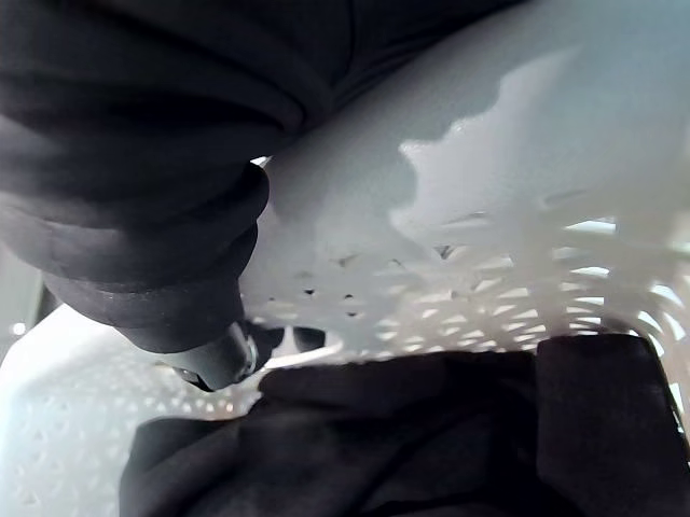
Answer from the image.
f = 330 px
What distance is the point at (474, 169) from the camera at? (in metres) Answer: 0.066 m
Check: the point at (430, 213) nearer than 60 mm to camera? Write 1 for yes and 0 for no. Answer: 0
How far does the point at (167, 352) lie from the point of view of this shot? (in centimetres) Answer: 8.1 cm
